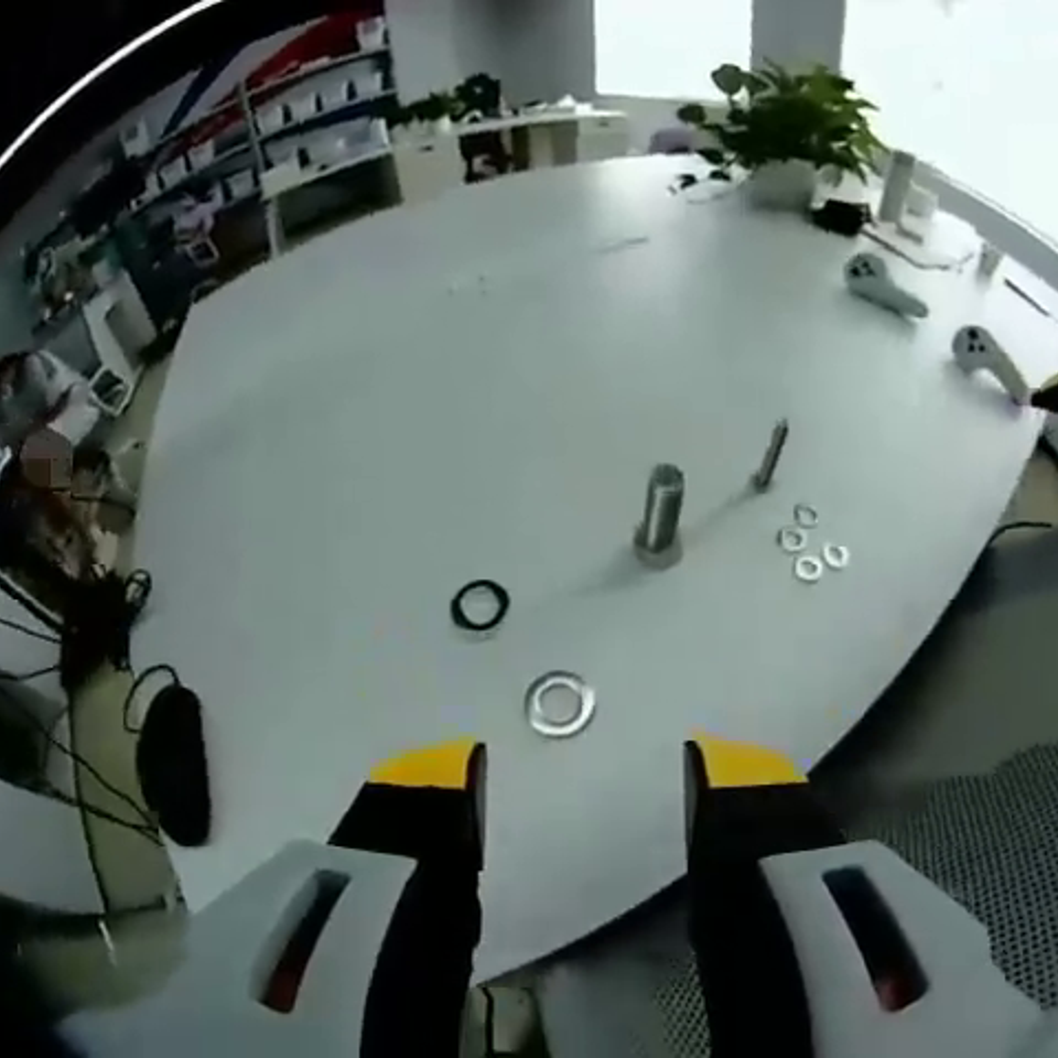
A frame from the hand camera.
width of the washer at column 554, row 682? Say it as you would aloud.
four centimetres
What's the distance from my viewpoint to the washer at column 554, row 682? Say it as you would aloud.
twenty-five centimetres
